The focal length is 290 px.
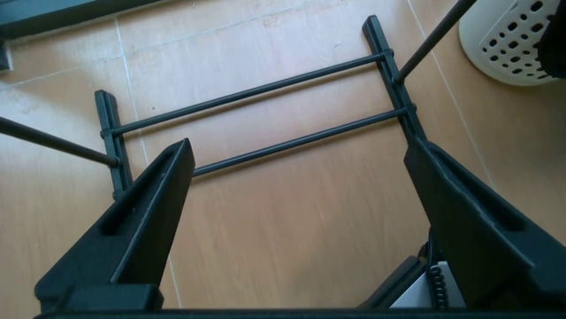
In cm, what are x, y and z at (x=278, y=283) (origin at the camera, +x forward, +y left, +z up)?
(67.2, 0.8, -28.8)

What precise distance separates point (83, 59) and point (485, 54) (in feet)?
3.41

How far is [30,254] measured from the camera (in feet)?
2.21

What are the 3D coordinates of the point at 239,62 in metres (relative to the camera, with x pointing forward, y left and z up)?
(0.766, 0.112, 0.261)

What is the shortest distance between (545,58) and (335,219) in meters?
0.51

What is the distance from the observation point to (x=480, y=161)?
28.98 inches

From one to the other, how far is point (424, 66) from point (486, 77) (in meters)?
0.17

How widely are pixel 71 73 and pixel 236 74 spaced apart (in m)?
0.43

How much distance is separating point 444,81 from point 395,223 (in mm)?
407

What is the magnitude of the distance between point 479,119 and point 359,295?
1.814ft

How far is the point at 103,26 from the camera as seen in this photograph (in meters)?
0.77

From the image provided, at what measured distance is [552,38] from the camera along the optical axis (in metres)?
0.50

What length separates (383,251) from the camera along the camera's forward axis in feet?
2.27

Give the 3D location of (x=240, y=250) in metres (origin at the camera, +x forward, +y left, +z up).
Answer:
(0.685, 0.098, -0.213)

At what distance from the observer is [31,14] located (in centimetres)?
72.0

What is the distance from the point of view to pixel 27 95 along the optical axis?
2.398 ft

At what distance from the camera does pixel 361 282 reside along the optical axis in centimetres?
67.6

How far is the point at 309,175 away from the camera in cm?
72.2
